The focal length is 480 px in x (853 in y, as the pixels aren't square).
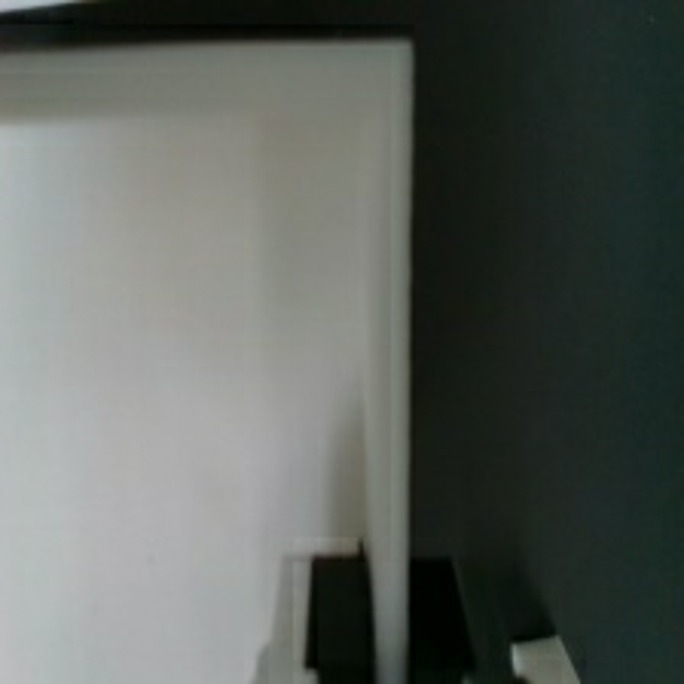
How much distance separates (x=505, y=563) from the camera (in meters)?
0.202

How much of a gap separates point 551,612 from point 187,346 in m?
0.161

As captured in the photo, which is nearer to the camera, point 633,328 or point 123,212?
point 123,212

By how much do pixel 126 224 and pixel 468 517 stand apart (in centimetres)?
14.1

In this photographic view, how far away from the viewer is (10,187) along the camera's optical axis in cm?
13.7

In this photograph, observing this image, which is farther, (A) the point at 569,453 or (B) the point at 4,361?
(A) the point at 569,453

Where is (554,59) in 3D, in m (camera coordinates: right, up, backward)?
(0.075, 0.056, -0.174)

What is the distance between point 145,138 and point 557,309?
14.9 centimetres

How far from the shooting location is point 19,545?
15.1cm

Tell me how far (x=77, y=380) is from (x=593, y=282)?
18.1 cm

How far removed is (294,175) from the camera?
140 mm

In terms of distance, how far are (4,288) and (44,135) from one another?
1.12 inches

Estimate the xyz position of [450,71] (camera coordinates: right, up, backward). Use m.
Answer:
(0.037, 0.054, -0.173)

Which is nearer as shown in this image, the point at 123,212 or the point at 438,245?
the point at 123,212

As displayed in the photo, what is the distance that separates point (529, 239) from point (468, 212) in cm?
2.4

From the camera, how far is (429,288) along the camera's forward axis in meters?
0.184

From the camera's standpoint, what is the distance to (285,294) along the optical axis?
0.143 metres

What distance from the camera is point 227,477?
0.149m

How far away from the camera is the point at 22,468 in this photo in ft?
0.485

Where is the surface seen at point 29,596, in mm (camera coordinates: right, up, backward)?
(-101, -46, -153)

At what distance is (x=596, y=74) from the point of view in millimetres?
175
